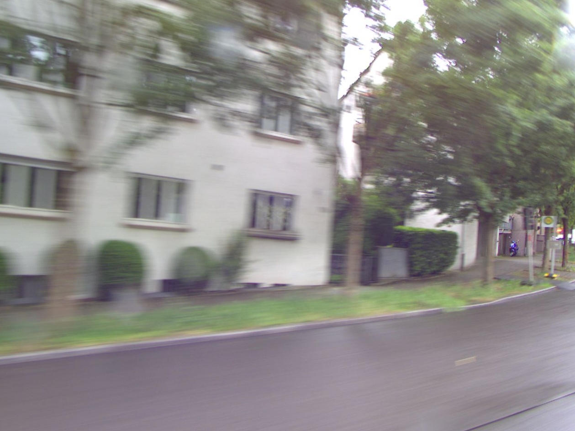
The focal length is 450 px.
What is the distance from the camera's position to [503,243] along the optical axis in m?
35.8

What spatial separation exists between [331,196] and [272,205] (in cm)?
498

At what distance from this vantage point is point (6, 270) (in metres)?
9.36

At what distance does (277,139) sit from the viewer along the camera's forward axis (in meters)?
14.0

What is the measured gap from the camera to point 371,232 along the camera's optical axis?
17.2 metres

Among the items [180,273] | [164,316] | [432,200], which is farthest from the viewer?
[432,200]

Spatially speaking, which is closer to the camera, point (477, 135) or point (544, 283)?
point (477, 135)

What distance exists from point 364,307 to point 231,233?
15.6ft

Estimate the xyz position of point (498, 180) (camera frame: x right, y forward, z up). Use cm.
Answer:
(736, 1636, 118)

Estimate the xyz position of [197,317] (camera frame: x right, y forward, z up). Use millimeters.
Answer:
(-1678, 8204, -1829)

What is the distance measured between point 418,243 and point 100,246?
1225 cm

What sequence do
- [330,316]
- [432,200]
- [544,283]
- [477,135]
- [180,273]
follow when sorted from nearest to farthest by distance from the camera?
[330,316], [180,273], [477,135], [432,200], [544,283]

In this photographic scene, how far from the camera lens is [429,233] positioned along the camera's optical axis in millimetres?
18751

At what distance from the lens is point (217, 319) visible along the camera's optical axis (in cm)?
800

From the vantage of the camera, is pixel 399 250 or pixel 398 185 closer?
pixel 398 185

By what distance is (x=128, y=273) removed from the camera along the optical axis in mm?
10654

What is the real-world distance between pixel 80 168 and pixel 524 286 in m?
14.0

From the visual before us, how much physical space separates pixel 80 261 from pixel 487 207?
1260 centimetres

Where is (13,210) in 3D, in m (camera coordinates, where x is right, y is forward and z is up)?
(-6.44, 10.19, 0.12)

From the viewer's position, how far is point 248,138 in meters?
13.5

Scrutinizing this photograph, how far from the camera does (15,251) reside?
33.5 feet

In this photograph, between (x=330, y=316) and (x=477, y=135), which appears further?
(x=477, y=135)

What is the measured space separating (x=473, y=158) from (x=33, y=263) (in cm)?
1292
